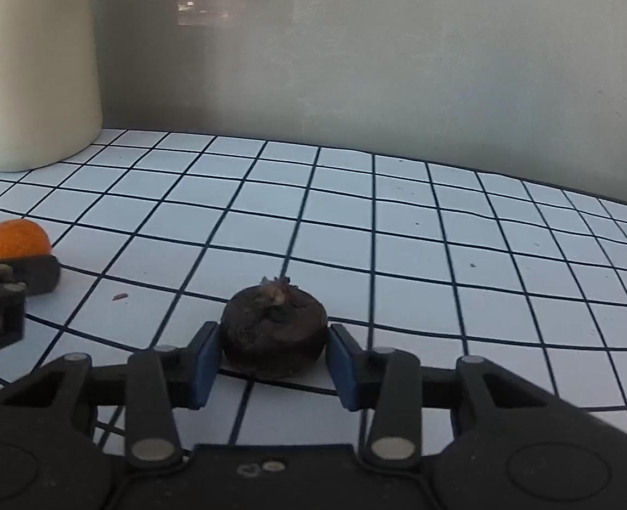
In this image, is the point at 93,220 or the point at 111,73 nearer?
the point at 93,220

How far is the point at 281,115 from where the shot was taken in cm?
37.1

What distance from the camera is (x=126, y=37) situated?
0.335 m

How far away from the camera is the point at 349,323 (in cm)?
19.1

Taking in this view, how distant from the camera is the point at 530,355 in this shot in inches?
7.10

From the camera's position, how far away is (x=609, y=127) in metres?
0.322

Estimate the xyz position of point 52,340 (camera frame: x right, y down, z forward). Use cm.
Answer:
(-12.1, 4.2, 15.9)

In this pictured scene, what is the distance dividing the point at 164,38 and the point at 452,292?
13.33 inches

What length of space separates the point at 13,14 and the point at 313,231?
283mm

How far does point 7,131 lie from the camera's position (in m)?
0.254

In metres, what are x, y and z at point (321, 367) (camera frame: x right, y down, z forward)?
(0.004, 0.048, 0.169)

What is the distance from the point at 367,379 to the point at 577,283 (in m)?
0.206

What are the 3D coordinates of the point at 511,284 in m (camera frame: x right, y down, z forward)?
(0.118, 0.018, 0.223)

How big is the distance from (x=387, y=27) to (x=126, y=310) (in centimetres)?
30.2

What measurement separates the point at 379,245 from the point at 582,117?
0.905 ft

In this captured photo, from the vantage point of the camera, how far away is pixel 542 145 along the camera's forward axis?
0.349 m

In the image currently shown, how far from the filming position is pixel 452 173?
0.334 meters

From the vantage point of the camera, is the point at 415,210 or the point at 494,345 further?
the point at 415,210

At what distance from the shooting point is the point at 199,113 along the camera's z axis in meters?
0.379

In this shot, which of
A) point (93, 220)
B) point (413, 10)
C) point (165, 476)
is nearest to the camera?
point (165, 476)

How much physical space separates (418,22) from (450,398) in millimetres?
323

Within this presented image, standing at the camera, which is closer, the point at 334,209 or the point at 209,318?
the point at 209,318

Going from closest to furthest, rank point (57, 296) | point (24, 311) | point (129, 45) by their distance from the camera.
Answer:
1. point (24, 311)
2. point (57, 296)
3. point (129, 45)
